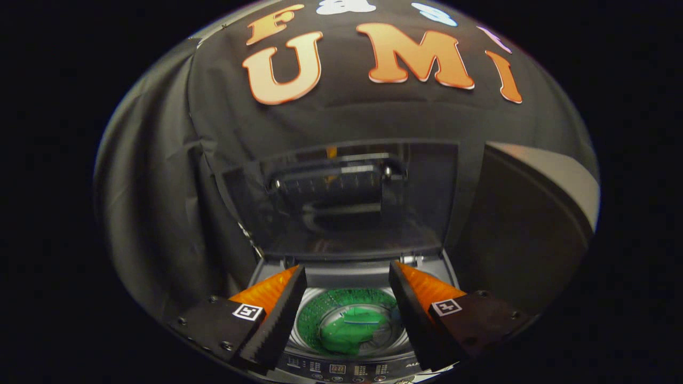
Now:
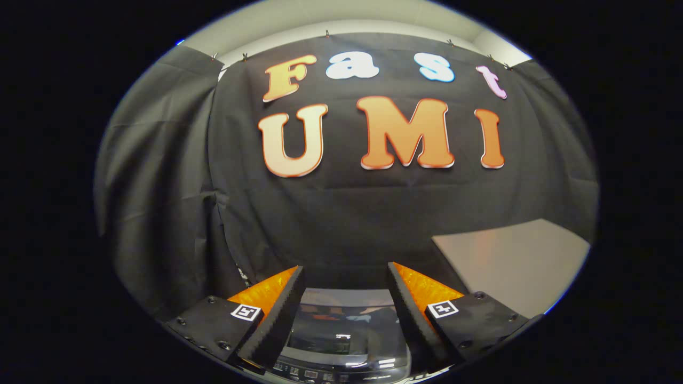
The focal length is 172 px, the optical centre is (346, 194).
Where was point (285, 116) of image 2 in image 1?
[272, 49]
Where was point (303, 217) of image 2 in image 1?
[304, 146]
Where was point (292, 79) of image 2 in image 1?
[278, 22]
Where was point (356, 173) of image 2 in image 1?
[364, 89]
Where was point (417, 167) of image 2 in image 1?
[435, 84]
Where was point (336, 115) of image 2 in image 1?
[333, 39]
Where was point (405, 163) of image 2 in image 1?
[422, 78]
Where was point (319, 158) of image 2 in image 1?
[318, 76]
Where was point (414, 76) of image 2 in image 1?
[415, 15]
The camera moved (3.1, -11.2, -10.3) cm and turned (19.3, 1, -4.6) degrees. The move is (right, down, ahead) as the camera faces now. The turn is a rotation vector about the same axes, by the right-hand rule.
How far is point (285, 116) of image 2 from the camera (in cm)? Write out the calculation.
Match in image 1: (272, 49)
Lens distortion: too large to triangulate
Estimated depth ~ 60.6 cm
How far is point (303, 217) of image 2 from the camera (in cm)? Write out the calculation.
Match in image 1: (304, 146)
Lens distortion: too large to triangulate
Estimated depth ~ 66.8 cm
